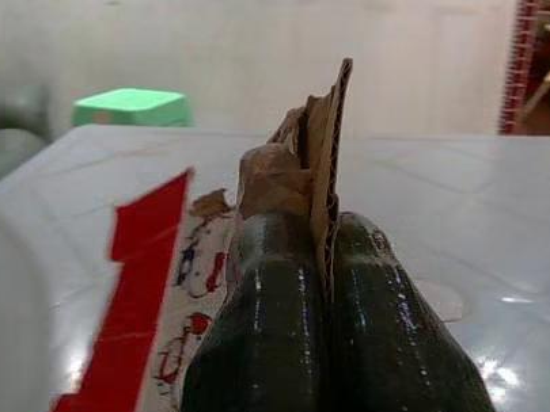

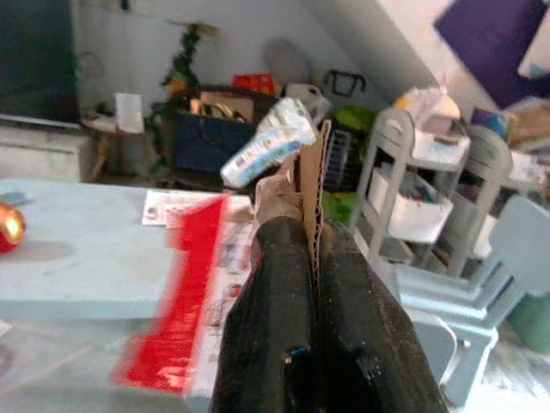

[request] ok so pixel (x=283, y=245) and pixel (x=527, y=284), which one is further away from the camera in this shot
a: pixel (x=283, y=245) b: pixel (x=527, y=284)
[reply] b
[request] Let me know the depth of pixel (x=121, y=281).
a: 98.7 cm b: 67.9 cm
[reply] b
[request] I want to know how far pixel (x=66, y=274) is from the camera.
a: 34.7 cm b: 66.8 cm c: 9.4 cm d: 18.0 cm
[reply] b
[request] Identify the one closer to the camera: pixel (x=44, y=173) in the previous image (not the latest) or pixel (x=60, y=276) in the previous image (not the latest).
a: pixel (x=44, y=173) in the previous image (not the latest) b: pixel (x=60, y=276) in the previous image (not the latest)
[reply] b
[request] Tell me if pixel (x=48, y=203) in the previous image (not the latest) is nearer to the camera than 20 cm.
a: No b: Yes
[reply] a
